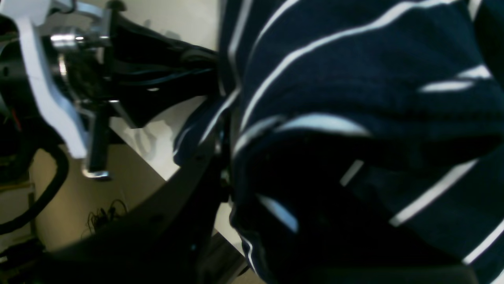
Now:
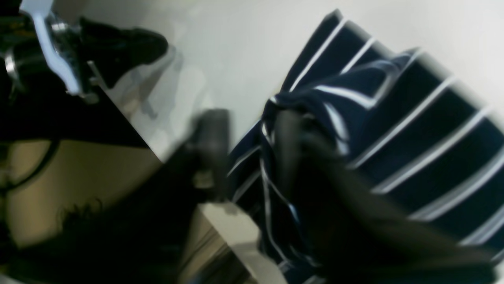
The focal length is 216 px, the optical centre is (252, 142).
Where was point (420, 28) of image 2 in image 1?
out of view
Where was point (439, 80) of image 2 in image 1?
out of view
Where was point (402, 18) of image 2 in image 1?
out of view
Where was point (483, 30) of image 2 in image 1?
out of view
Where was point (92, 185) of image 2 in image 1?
[111, 188]
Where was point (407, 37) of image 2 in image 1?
out of view
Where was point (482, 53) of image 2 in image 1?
out of view
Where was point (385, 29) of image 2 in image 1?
out of view
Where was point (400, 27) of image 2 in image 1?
out of view
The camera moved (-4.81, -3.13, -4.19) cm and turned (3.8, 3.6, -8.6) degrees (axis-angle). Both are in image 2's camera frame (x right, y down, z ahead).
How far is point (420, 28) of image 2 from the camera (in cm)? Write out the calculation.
Match in image 1: out of view, so can't triangulate
Depth by eye ≈ 17.8 cm
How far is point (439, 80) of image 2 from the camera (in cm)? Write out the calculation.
Match in image 1: out of view, so can't triangulate
Depth by eye ≈ 16.7 cm
